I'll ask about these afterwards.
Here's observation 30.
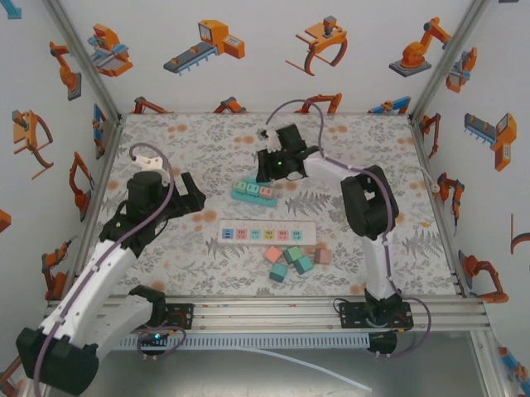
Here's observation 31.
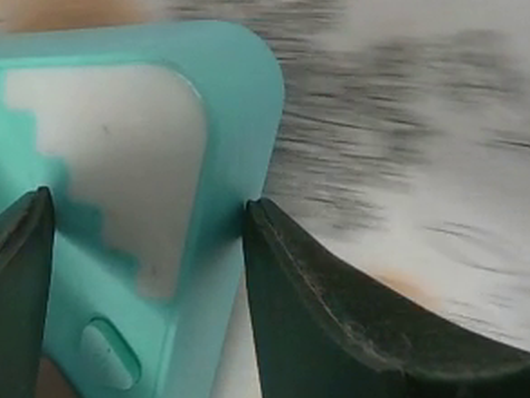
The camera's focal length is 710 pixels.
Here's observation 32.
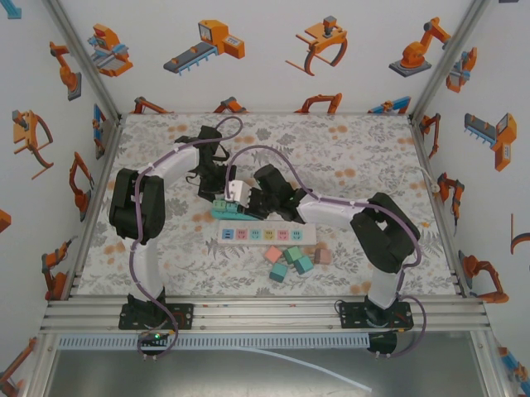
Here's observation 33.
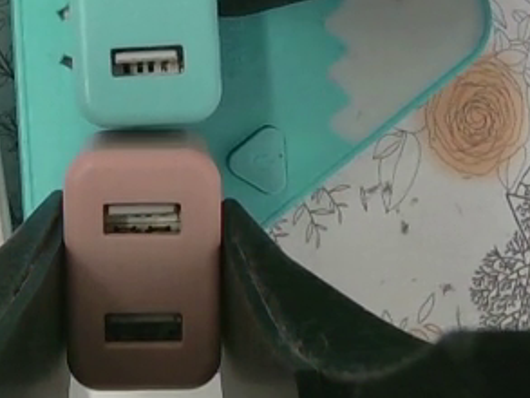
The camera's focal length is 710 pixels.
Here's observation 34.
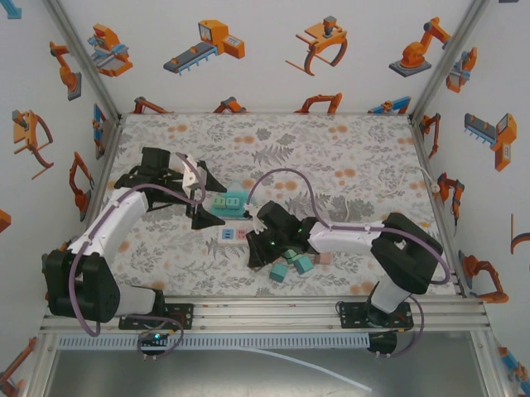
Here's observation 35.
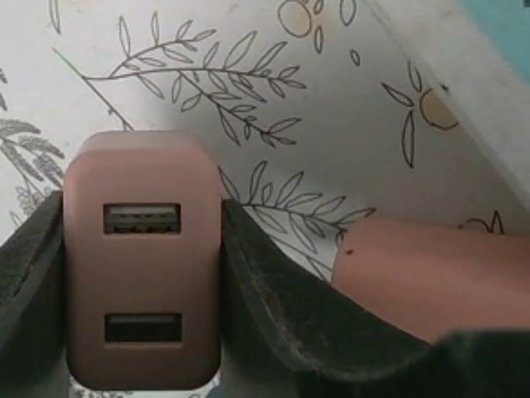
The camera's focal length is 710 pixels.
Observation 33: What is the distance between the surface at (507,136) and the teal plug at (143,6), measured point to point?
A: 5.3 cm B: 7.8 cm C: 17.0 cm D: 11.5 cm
C
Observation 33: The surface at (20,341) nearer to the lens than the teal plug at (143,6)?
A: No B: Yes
B
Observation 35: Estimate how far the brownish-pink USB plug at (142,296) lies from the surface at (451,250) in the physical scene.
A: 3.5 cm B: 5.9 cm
B
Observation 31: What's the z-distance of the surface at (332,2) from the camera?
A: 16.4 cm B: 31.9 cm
A
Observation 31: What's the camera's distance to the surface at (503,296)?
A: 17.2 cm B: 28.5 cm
A
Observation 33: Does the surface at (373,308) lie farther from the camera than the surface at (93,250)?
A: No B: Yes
B
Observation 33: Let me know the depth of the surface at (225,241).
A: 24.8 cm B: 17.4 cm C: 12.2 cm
C
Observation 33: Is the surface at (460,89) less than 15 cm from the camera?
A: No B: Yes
A
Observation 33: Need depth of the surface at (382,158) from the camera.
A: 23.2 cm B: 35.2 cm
A
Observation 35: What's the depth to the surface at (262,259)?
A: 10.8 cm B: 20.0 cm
A
